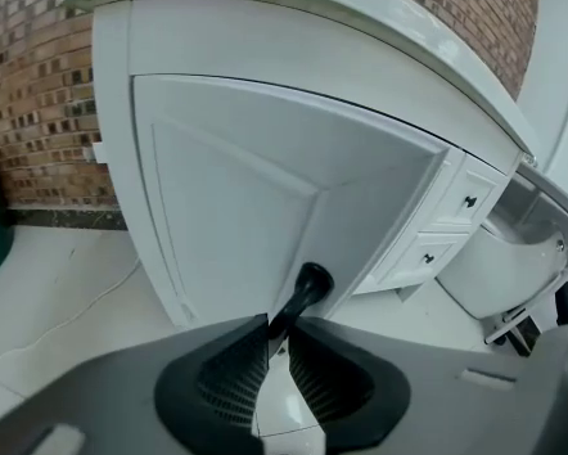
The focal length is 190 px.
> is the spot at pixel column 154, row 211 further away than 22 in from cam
no
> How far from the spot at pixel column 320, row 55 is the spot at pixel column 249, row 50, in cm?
8.2 cm
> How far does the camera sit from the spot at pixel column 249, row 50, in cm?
16.7 cm
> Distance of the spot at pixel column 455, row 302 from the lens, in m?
0.823 m
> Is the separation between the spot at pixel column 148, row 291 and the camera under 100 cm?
yes
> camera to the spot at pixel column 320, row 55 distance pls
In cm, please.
18.1 cm
